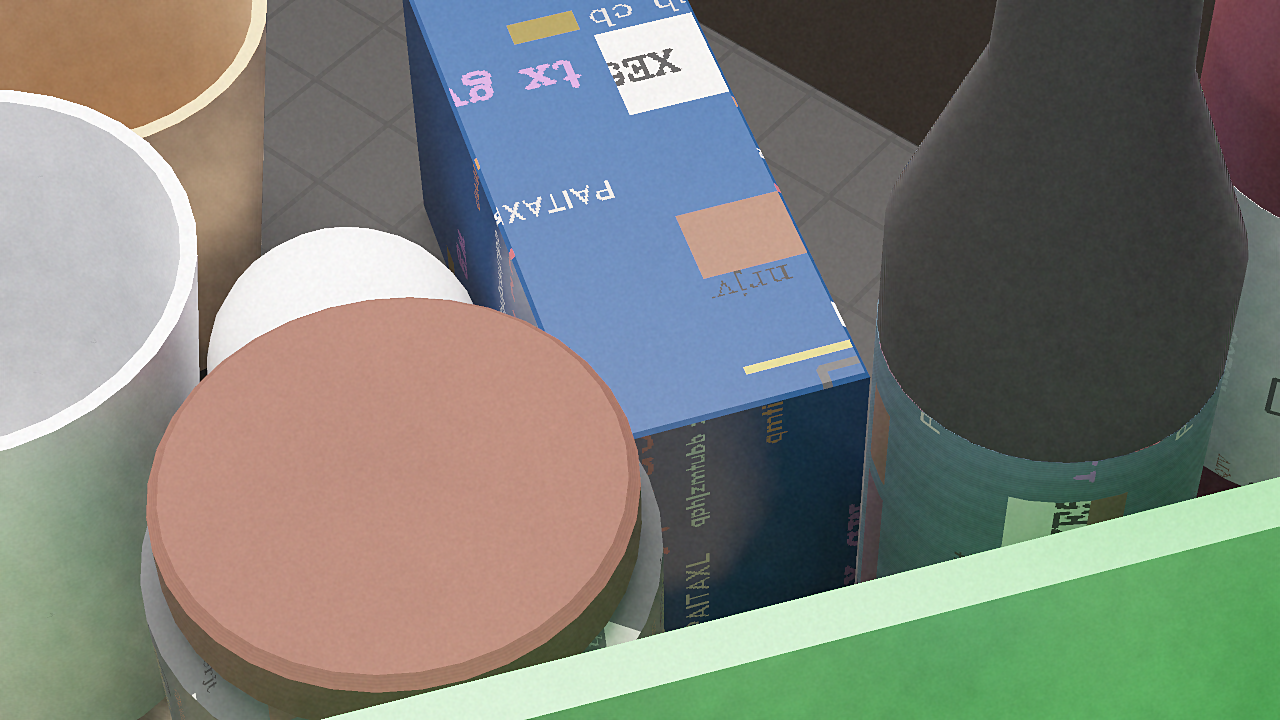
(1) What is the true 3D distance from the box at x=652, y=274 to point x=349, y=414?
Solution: 9.1 centimeters
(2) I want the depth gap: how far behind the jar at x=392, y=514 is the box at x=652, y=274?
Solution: 8.4 centimeters
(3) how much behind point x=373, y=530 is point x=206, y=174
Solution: 11.4 centimeters
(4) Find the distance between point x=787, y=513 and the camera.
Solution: 57.1 centimeters
